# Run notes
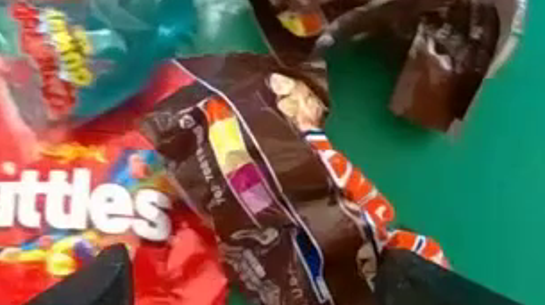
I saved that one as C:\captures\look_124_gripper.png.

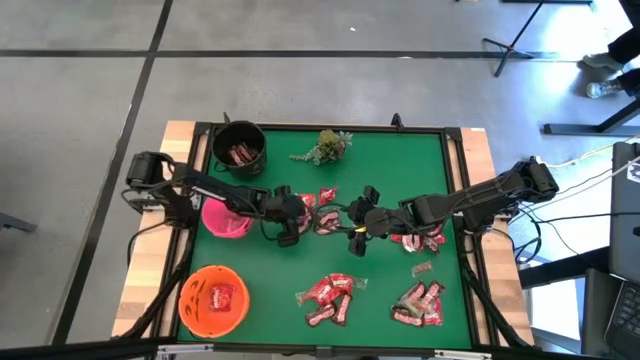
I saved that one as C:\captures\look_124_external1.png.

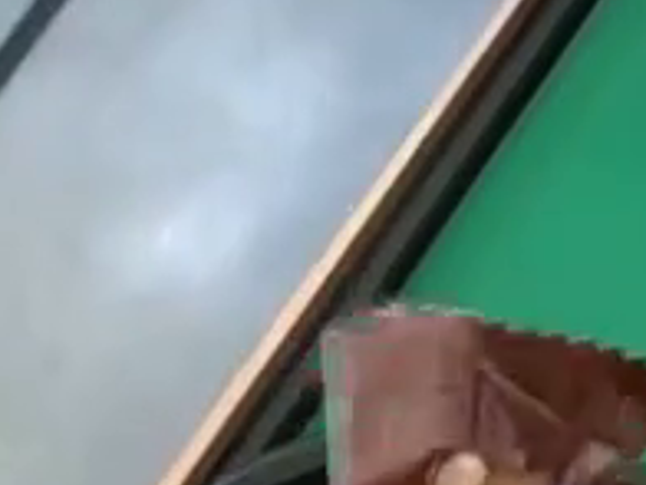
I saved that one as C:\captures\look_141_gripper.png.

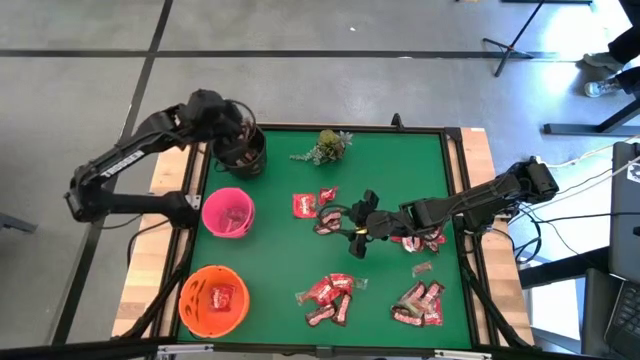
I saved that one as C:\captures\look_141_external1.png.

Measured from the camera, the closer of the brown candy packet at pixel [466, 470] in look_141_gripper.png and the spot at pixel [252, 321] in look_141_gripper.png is the brown candy packet at pixel [466, 470] in look_141_gripper.png.
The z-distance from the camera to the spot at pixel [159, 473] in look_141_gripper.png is 136 cm.
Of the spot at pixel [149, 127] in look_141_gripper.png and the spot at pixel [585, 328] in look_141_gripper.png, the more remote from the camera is the spot at pixel [149, 127] in look_141_gripper.png.
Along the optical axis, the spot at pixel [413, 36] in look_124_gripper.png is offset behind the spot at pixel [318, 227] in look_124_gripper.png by 2 cm.
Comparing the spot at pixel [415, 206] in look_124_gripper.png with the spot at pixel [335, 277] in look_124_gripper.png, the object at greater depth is the spot at pixel [415, 206] in look_124_gripper.png.
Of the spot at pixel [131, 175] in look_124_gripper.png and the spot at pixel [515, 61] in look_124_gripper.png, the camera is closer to the spot at pixel [131, 175] in look_124_gripper.png.
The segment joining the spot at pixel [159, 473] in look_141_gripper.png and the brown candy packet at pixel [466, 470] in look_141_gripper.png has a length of 129 cm.
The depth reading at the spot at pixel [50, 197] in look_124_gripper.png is 12 cm.
